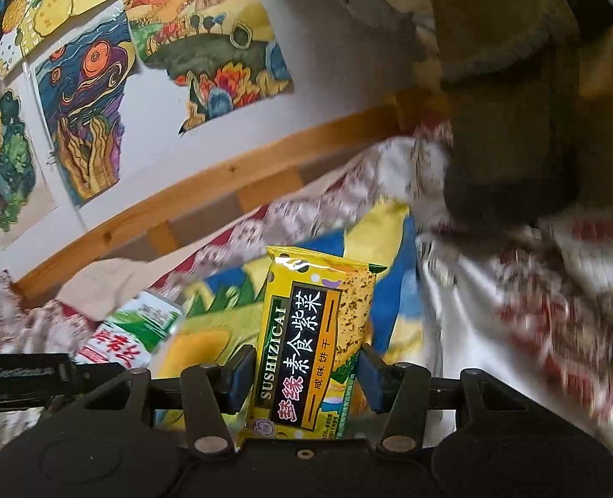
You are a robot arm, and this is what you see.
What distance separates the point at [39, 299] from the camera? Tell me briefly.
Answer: That's 557 mm.
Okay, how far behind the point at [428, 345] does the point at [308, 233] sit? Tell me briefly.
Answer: 232 mm, approximately.
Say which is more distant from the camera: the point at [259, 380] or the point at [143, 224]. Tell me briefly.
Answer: It would be the point at [143, 224].
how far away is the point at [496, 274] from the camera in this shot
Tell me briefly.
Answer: Maybe 226 mm.
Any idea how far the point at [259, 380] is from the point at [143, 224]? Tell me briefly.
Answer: roughly 526 mm
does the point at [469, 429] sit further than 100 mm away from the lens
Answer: No.
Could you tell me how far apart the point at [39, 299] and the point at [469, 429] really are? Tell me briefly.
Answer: The distance is about 840 mm.
